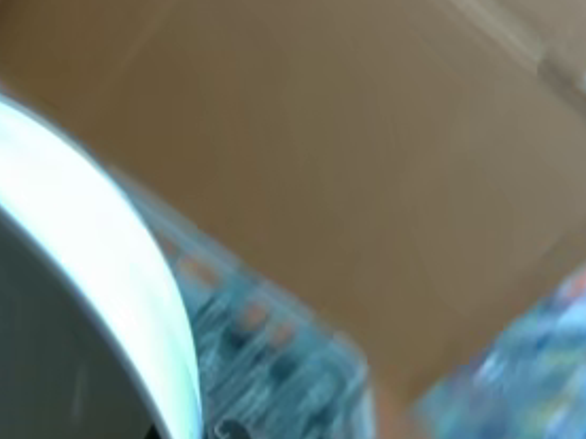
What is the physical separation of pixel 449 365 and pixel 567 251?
20.9cm

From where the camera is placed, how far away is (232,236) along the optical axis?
0.928 metres

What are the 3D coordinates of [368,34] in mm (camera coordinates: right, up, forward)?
(86, 219, 831)

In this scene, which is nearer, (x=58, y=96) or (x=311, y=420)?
(x=311, y=420)

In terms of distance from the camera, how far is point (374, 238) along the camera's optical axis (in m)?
0.907

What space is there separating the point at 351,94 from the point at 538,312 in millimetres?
361

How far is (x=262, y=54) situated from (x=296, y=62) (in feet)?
0.141

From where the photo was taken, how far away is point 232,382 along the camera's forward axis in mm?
637

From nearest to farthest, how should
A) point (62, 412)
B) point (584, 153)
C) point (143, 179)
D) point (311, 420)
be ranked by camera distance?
1. point (62, 412)
2. point (311, 420)
3. point (584, 153)
4. point (143, 179)

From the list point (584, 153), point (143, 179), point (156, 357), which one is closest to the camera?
point (156, 357)

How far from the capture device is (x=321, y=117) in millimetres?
867

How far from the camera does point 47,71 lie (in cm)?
88.2

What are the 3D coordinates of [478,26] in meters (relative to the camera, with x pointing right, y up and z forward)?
(0.208, 0.221, 0.817)

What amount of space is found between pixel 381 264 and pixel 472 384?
205 millimetres

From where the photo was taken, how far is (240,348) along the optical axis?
0.680m

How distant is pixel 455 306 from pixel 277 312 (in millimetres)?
316

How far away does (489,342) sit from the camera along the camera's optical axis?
3.052 feet

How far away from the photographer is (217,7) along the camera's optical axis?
836mm

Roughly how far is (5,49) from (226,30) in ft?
0.992

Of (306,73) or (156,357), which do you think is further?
(306,73)

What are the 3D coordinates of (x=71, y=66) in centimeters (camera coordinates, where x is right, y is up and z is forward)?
(-29.3, 20.2, 87.7)

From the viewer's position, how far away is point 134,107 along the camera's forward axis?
888 millimetres
